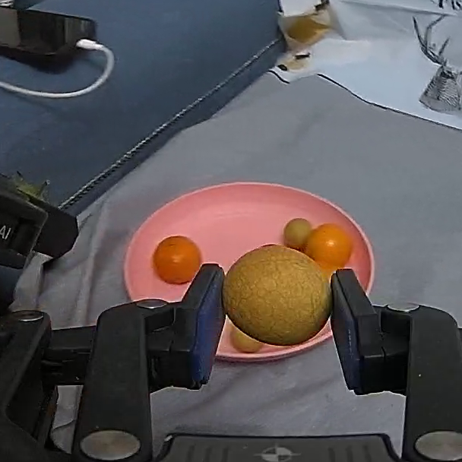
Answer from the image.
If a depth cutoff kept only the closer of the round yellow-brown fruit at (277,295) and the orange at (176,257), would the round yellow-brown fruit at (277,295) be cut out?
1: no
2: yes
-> 1
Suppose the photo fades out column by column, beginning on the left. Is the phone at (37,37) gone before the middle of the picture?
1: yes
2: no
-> 1
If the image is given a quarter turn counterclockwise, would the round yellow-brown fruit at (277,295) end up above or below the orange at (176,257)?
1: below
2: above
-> 2
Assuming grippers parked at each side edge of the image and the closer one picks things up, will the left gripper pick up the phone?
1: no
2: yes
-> 2
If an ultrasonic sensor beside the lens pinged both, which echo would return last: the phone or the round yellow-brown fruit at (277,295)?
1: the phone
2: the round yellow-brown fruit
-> 1
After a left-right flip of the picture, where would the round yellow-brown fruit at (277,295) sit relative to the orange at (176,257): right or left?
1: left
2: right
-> 1
